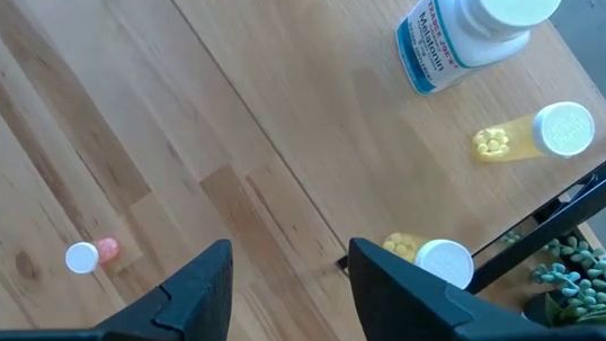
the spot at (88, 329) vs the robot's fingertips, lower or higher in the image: Lower.
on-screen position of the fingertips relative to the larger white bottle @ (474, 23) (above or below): Below.
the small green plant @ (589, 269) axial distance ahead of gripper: 20.0 centimeters.
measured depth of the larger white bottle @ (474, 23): 16.1 centimeters.
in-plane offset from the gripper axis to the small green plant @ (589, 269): Right by 30.1 centimeters, down by 13.4 centimeters.
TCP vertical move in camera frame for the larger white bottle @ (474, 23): Up.
